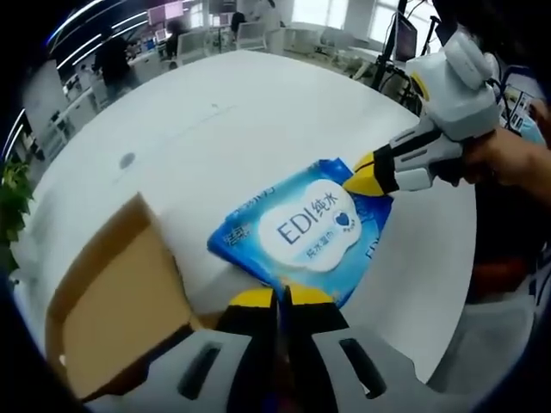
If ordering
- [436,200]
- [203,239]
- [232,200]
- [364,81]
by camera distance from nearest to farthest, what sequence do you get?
[203,239]
[232,200]
[436,200]
[364,81]

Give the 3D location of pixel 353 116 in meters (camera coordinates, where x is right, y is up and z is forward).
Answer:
(0.156, 0.193, 0.343)

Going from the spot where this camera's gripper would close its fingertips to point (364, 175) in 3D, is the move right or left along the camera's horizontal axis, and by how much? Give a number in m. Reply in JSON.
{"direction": "right", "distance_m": 0.082}

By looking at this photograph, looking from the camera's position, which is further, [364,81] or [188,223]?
[364,81]

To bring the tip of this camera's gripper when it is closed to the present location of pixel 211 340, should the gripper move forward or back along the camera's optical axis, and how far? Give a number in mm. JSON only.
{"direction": "back", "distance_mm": 75}

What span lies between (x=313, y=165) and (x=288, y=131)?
0.419 ft

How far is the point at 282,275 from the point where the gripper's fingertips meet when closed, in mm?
9

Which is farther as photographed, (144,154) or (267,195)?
(144,154)

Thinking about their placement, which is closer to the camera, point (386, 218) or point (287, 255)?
point (287, 255)

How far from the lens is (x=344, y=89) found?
43.2 centimetres

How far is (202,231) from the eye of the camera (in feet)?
0.628

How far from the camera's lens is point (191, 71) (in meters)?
0.496

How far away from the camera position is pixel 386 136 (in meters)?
0.317

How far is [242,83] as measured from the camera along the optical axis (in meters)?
0.405

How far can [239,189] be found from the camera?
0.224 m

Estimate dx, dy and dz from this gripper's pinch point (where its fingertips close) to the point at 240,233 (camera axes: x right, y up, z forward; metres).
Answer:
(-0.028, 0.030, 0.005)

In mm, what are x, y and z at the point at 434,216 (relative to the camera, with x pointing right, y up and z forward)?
(251, -19, 223)

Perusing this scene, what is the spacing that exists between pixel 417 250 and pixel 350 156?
0.584 ft

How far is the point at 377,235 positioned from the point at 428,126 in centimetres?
12.5

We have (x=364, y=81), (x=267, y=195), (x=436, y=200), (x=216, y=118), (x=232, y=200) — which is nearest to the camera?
(x=267, y=195)

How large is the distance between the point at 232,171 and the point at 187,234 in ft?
0.336

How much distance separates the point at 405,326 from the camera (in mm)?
141

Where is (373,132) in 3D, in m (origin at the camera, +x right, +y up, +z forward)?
(0.185, 0.147, 0.317)

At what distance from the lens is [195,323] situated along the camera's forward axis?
0.238ft

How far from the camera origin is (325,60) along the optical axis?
307.9cm

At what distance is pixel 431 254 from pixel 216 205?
0.303 meters

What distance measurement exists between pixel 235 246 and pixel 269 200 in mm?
55
